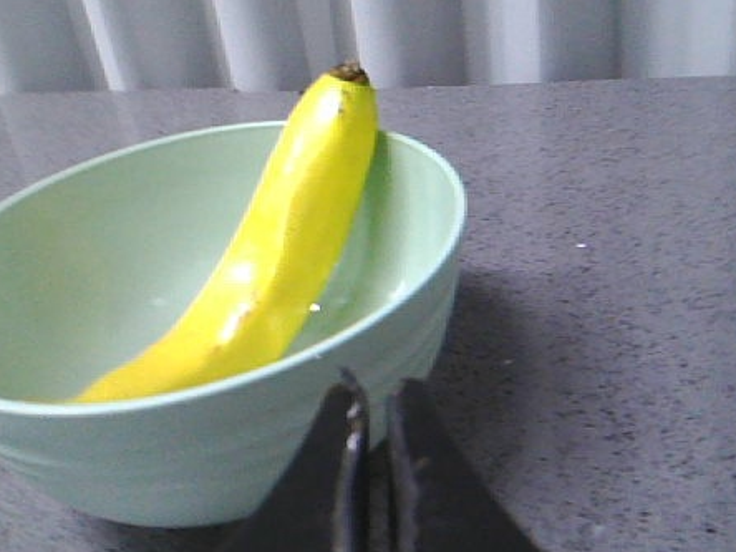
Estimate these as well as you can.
Input: How far off is the spot at pixel (x=617, y=410) from the banana located at (x=267, y=254)?
Output: approximately 15.0cm
Input: Give me the range from the camera to the spot at pixel (x=397, y=121).
Output: approximately 61.0cm
Input: What distance separates the banana located at (x=267, y=254) from the camera?
Output: approximately 32.8cm
Input: what depth is the spot at pixel (x=251, y=297) at
Output: approximately 32.4cm
Input: how far apart the spot at pixel (x=53, y=100) and the spot at pixel (x=251, y=297)
Output: approximately 56.4cm
Input: For this image, determine the depth of the spot at pixel (x=239, y=174).
Output: approximately 37.7cm
Input: Pick the nearer of the spot at pixel (x=53, y=100) and the spot at pixel (x=280, y=302).
Output: the spot at pixel (x=280, y=302)
